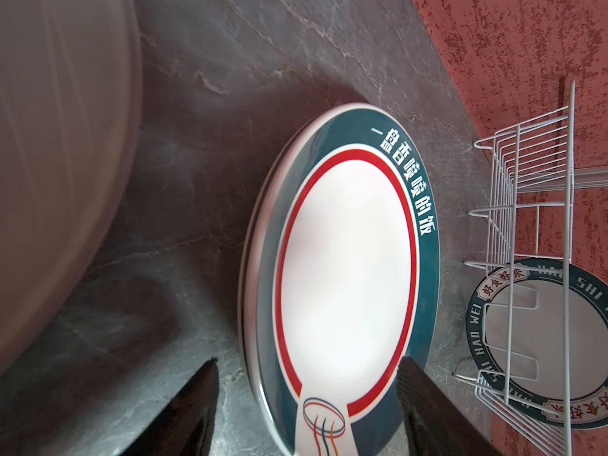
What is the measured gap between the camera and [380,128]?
0.560 ft

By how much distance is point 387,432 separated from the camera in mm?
172

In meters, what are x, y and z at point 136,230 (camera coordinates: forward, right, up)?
(0.097, -0.063, -0.001)

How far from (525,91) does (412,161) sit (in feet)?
1.099

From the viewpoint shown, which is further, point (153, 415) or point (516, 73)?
point (516, 73)

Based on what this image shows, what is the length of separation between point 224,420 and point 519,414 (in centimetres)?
39.4

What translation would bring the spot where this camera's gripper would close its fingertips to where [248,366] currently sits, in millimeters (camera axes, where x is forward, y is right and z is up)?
(3, -22, 2)

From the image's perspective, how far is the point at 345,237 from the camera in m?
0.171

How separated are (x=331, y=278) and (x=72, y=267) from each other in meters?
0.124

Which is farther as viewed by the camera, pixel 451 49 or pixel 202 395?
pixel 451 49

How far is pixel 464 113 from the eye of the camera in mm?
388

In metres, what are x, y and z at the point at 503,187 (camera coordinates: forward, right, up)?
(0.495, 0.392, 0.075)

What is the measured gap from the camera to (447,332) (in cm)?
34.1

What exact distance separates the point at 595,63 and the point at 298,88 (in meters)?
0.423

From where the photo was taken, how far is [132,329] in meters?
0.097

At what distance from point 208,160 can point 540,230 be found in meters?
0.783

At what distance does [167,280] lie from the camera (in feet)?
0.344

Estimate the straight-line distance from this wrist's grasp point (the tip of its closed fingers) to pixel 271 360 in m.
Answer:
0.018

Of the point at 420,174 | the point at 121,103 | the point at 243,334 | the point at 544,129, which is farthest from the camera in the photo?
the point at 544,129

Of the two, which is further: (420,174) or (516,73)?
(516,73)

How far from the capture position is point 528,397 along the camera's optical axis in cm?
31.1

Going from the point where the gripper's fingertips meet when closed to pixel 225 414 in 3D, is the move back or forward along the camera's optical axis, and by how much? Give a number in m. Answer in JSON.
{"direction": "forward", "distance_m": 0.029}

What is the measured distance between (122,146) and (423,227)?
0.740 feet

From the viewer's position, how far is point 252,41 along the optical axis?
132 millimetres

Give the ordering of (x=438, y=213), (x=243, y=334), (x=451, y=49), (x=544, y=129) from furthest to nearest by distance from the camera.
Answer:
(x=544, y=129) > (x=451, y=49) > (x=438, y=213) > (x=243, y=334)

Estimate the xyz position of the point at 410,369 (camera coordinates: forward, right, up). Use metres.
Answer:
(0.086, 0.036, -0.044)

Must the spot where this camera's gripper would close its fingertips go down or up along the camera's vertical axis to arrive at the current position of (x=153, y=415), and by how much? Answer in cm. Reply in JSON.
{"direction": "down", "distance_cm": 1.8}
